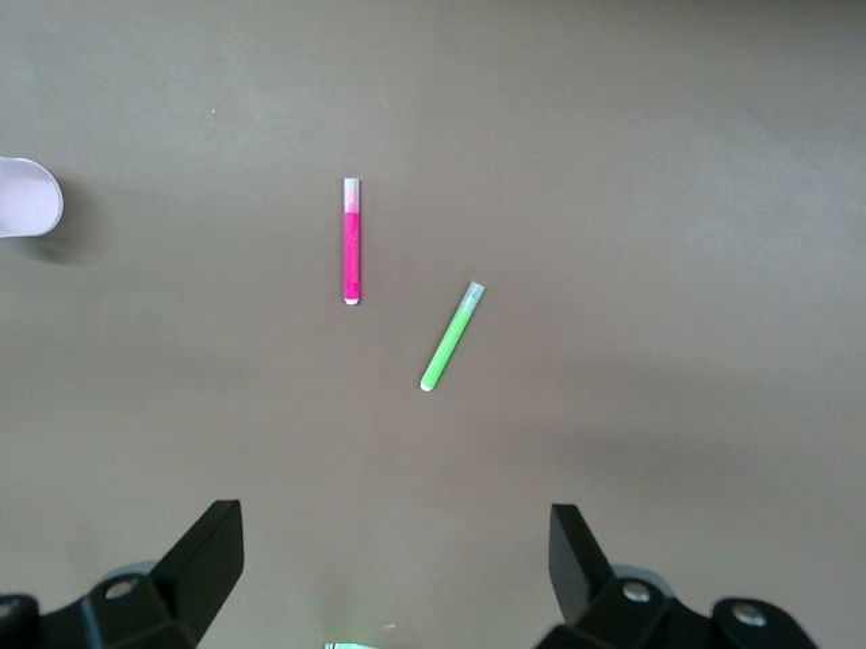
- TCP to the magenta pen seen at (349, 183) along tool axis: 39.9 centimeters.
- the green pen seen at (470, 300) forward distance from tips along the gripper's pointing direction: 40.5 centimeters.
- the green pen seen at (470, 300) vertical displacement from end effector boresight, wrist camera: 4.1 centimeters up.
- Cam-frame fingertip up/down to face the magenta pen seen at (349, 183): Up.
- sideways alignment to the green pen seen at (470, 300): 5.1 centimeters to the right.
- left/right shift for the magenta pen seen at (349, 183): 7.5 centimeters to the left.
